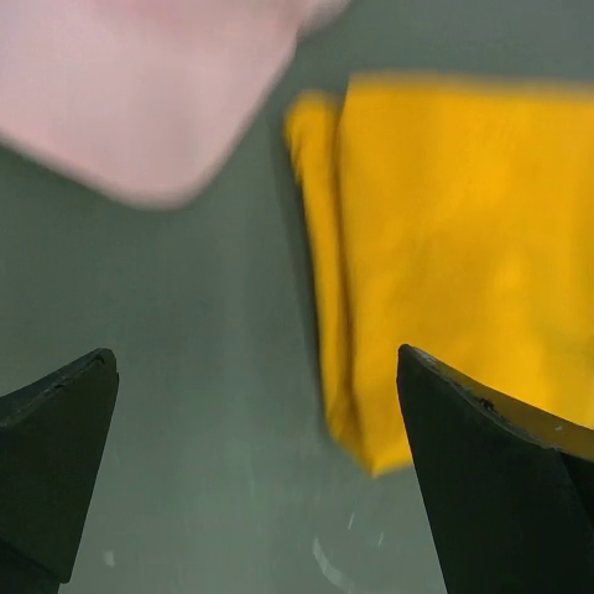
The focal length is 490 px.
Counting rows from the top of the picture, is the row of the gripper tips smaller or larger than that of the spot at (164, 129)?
Larger.
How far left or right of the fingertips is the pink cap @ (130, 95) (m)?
Left: 0.061 m.
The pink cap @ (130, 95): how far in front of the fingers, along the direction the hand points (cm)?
14.1 cm.
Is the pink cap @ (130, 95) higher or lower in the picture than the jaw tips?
Higher.
